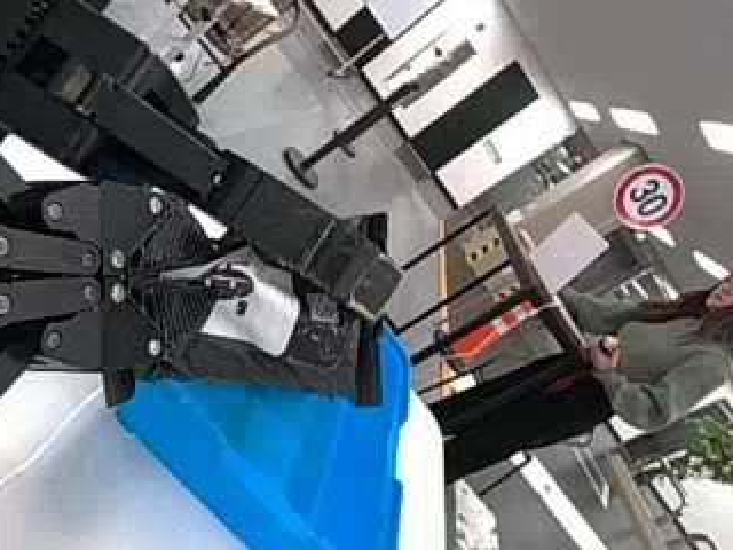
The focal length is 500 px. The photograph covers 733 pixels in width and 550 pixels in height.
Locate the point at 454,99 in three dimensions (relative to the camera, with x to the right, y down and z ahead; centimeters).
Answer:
(121.6, -241.9, 682.4)

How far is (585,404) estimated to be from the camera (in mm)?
1652

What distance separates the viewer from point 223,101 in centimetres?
288.9

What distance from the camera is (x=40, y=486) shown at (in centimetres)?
26.9

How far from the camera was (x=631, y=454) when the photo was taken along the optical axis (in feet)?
22.508

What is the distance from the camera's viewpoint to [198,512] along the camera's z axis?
34.0 centimetres

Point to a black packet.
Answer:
[280,315]

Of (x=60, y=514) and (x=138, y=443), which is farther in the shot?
(x=138, y=443)

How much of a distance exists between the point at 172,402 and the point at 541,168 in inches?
293.36

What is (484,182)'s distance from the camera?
7.172 meters

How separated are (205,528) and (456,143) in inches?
280.68

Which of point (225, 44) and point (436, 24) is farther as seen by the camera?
point (436, 24)

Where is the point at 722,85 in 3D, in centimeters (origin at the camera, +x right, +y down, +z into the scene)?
(248.9, -132.3, 341.5)

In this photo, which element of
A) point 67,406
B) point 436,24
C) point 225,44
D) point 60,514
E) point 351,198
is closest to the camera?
point 60,514

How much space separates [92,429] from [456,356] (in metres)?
3.229

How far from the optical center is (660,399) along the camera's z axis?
4.814 ft

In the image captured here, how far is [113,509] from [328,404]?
0.266m

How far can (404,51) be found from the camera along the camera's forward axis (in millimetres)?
6625
